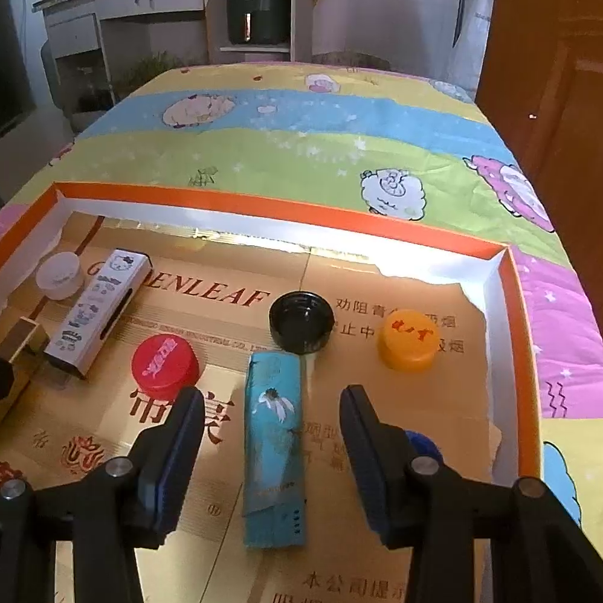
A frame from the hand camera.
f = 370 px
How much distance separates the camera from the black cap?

6.8 inches.

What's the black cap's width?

Best guess: 1.2 inches.

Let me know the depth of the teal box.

I'd say 4.5 inches.

